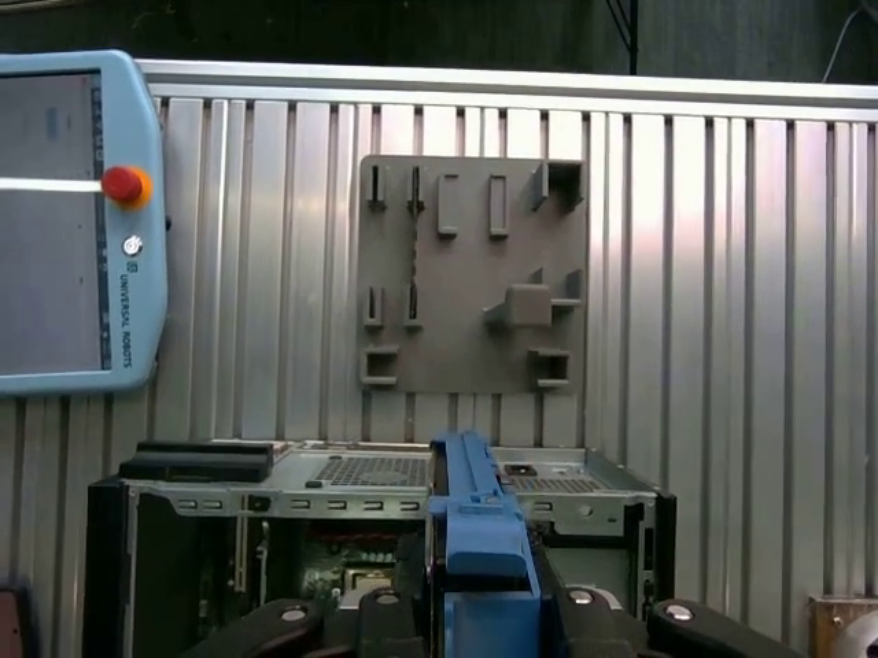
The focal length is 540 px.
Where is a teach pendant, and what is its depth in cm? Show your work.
Position in the image: (69, 221)
Edges: (84, 52), (84, 391)
Size in pixels = 391 - 52 = 339 px
True size ≈ 29.0 cm
Depth = focal length · true size / size in pixels = 540 · 29.0 / 339 = 46.2 cm
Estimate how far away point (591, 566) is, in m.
0.345
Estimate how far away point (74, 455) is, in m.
0.491
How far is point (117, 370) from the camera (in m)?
0.457
